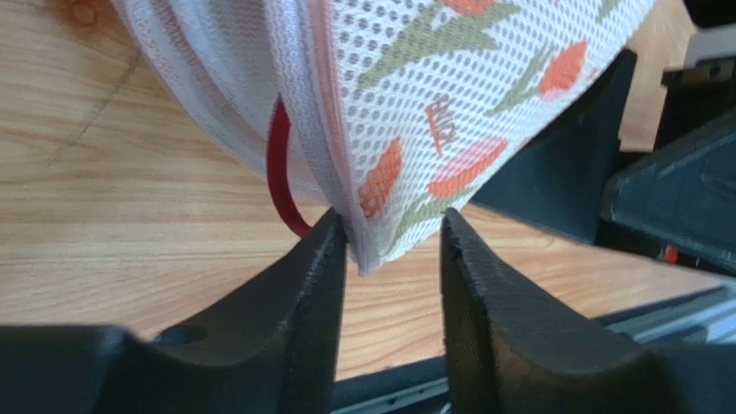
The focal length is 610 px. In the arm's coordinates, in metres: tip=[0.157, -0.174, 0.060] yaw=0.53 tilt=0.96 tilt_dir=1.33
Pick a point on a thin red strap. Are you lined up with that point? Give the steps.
Thin red strap: at (281, 171)
Spot straight below the gripper: (392, 223)
Error right in the image ≈ -0.022 m
Error up in the image ≈ 0.014 m
Image right, in the arm's axes = (cos(yaw), sin(yaw)) = (cos(0.53), sin(0.53)) = (0.863, 0.506)
Image up, in the arm's axes = (-sin(yaw), cos(yaw)) = (-0.506, 0.863)
Move = error right · image right + error up · image up = -0.022 · (0.863, 0.506) + 0.014 · (-0.506, 0.863) = (-0.026, 0.001) m
New position = tip + move = (0.157, -0.174) + (-0.026, 0.001) = (0.131, -0.173) m
Distance to move = √((-0.026)² + 0.001²) = 0.026 m
Lined up (within 0.02 m)? 0.026 ≥ 0.02, so no
